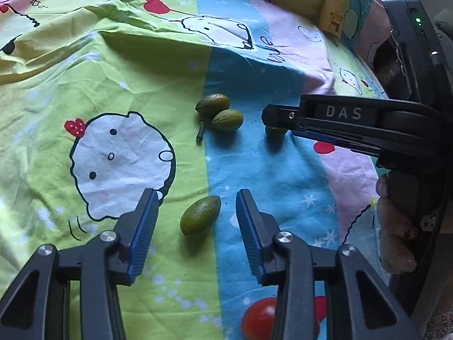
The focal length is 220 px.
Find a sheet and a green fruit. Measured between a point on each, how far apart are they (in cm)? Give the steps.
Sheet: pixel (56, 105), depth: about 11.6 cm
Green fruit: pixel (200, 215), depth: about 12.2 cm
Offset across the image: about 11.2 cm
Depth offset = 12.2 - 11.6 = 0.6 cm
Distance = sqrt(offset across the image^2 + depth offset^2) = sqrt(11.2^2 + 0.6^2) = 11.2 cm
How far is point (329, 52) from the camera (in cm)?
39.0
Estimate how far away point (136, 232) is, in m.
0.08
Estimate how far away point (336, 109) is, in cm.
9.4
